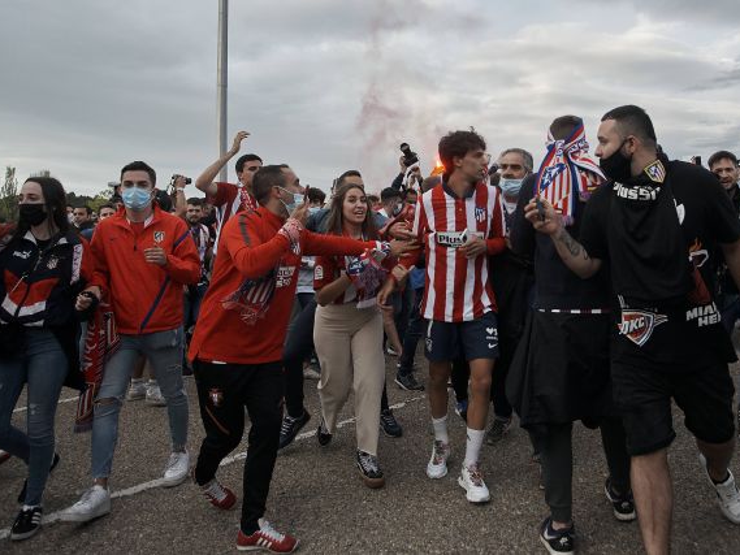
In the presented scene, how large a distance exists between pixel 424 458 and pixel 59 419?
350 cm

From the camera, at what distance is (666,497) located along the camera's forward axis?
2.54 meters

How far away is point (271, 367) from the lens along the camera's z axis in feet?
10.9

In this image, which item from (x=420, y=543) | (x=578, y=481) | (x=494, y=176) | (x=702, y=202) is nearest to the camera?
(x=702, y=202)

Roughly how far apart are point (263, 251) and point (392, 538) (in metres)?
1.69

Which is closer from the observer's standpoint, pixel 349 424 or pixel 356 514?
pixel 356 514

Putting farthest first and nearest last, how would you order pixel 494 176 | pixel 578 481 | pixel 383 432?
1. pixel 494 176
2. pixel 383 432
3. pixel 578 481

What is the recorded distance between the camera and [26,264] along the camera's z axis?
11.5ft

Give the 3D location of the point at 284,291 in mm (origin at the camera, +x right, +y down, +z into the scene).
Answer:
(-497, 83, 3376)

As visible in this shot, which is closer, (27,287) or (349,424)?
(27,287)

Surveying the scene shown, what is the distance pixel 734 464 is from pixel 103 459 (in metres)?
4.16

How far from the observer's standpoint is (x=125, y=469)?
13.9 ft

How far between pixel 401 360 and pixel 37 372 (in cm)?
370

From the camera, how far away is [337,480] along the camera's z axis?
3.95 m

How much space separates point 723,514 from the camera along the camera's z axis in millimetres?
3175

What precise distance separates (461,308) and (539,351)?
86cm

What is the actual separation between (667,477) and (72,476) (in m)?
3.81

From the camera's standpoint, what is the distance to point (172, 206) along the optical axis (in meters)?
7.56

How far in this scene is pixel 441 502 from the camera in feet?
11.6

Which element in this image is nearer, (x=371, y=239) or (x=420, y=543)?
(x=420, y=543)

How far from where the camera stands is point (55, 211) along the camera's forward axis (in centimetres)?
367

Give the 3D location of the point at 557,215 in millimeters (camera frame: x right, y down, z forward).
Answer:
(938, -312, 2879)

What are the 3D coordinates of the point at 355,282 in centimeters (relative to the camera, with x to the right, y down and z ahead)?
(-10, 4, 394)
